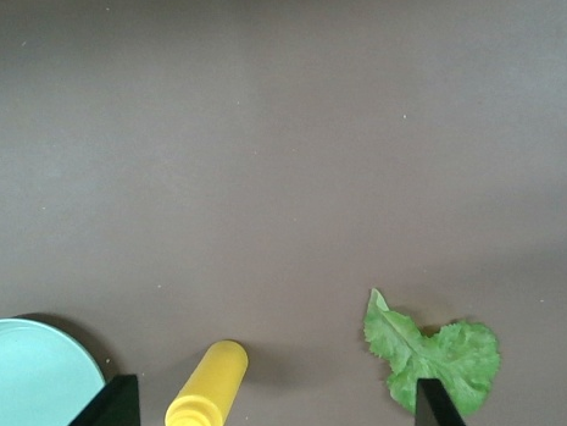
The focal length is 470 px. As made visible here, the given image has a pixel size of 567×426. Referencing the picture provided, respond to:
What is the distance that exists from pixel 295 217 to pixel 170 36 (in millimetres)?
229

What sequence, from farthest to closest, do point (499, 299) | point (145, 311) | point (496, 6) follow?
point (145, 311), point (499, 299), point (496, 6)

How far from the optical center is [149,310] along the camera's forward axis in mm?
529

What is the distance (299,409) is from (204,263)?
0.20 meters

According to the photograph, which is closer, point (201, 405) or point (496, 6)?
point (201, 405)

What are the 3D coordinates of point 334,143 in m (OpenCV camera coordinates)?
(0.054, -0.072, 0.492)

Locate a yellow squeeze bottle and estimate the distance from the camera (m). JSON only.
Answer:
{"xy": [209, 399], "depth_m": 0.395}

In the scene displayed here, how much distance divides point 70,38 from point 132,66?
7.2cm

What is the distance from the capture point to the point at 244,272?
1.689ft

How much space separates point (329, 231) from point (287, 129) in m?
0.12

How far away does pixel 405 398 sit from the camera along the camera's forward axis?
49.4cm

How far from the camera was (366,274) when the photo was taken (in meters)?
0.50

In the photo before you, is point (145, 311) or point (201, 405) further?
point (145, 311)

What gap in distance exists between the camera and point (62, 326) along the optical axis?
54.1 centimetres

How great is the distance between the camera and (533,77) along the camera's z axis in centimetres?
46.6

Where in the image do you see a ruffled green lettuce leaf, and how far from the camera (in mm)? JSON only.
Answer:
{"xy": [438, 361], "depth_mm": 496}

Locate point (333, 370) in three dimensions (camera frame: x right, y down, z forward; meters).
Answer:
(0.056, 0.174, 0.517)

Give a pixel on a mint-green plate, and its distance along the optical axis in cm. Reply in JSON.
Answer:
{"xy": [6, 404], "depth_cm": 55.2}

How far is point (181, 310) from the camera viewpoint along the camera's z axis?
0.53 meters

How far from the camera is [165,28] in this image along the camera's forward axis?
0.50 meters
